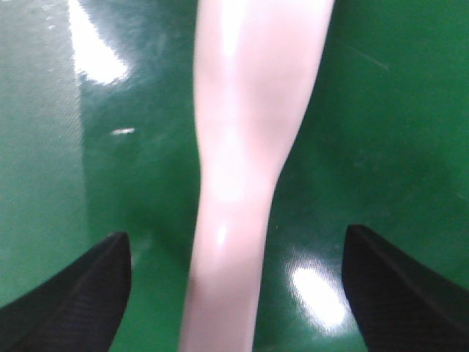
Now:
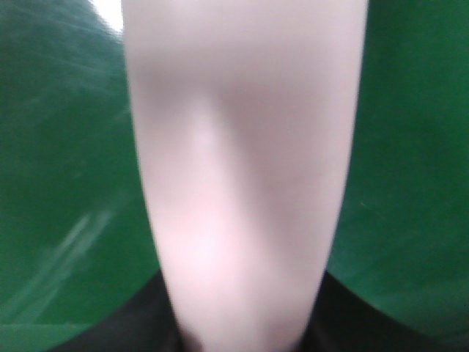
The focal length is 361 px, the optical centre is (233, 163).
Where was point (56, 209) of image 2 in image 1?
[178, 236]
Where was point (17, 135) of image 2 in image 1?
[147, 171]
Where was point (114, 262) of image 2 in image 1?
hidden
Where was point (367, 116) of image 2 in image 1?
[450, 117]
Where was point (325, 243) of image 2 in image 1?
moved
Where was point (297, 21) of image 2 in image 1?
out of view
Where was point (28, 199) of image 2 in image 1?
[153, 229]
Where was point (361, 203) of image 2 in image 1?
[452, 197]
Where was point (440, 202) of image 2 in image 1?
out of view
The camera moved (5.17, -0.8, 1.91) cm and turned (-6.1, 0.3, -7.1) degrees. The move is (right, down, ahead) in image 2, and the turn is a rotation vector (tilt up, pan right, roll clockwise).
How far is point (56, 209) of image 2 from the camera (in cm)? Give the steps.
Same point in image 1: (178, 236)
Lens distortion: small
With the camera's turn undone = (178, 236) rotated by (6.1, -0.3, 7.1) degrees = (171, 190)
Disparity in x = 171 - 56 = 115 px
Pixels from centre = 171 - 233 = -62 px
Depth = (focal length × move right - pixels from centre × move ahead) / disparity = (361 × 5.17 - (-62) × 1.91) / 115 = (1866.37 - (-118.42)) / 115 = 1984.79 / 115 = 17.3 cm
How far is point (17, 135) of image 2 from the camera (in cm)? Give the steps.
Same point in image 1: (147, 171)
Lens distortion: small
With the camera's turn undone = (147, 171) rotated by (6.1, -0.3, 7.1) degrees = (147, 122)
Disparity in x = 147 - 17 = 130 px
Pixels from centre = 147 - 233 = -86 px
Depth = (focal length × move right - pixels from centre × move ahead) / disparity = (361 × 5.17 - (-86) × 1.91) / 130 = (1866.37 - (-164.26)) / 130 = 2030.63 / 130 = 15.6 cm
